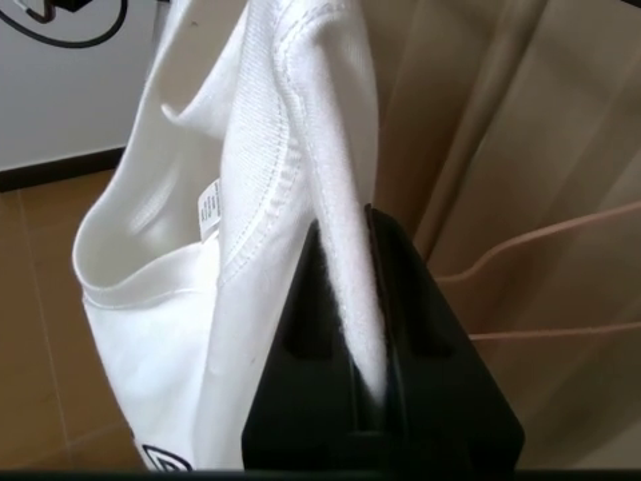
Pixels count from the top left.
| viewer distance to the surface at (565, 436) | 745 mm |
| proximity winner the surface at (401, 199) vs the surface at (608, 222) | the surface at (608, 222) |
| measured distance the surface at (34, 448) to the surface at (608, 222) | 1297 mm |
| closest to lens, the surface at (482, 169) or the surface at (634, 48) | the surface at (634, 48) |
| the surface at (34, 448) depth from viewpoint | 1043 mm |
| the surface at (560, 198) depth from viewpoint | 599 mm |
